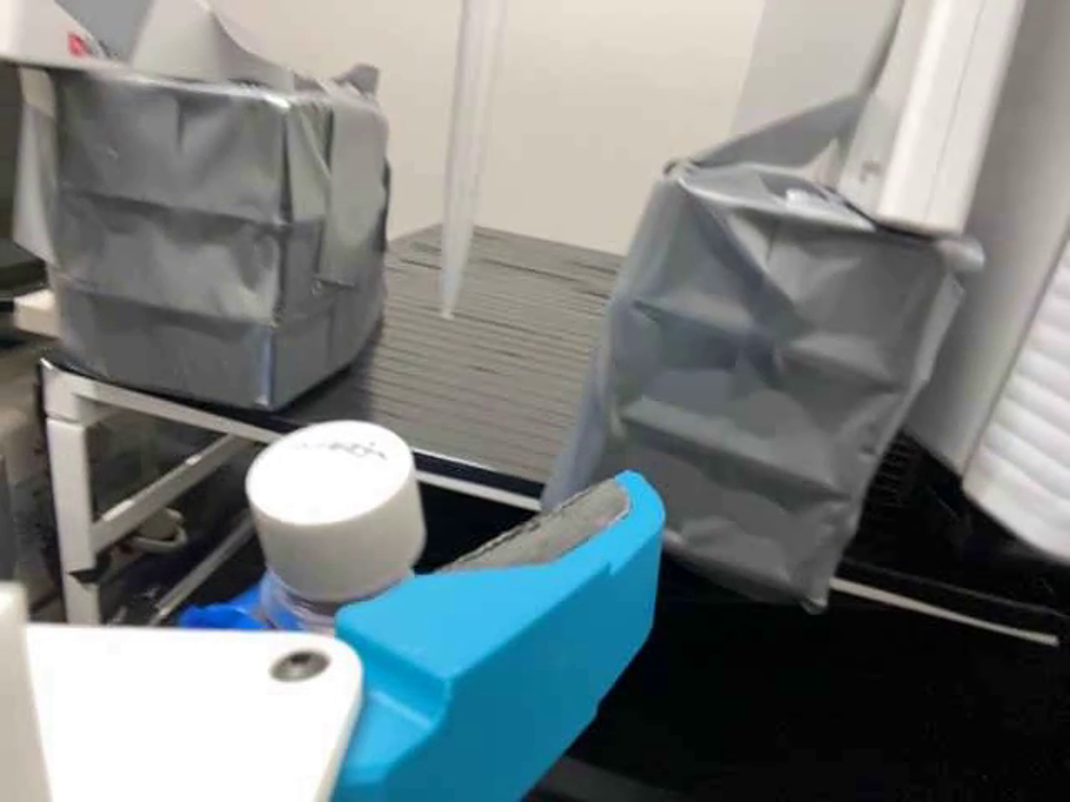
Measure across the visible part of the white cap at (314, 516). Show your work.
True size ≈ 3.7 cm
Edges: (258, 531), (417, 491)
Size in the image = √((417 − 258)² + (531 − 491)²) = 164 px
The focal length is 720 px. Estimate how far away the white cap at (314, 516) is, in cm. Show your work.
Distance = focal length × true size / size in the image = 720 × 3.7 / 164 = 16.2 cm
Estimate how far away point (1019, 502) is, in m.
0.198
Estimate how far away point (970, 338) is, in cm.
22.6
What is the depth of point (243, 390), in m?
0.273
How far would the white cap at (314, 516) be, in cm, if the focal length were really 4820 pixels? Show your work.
Distance = focal length × true size / size in the image = 4820 × 3.7 / 164 = 108.7 cm
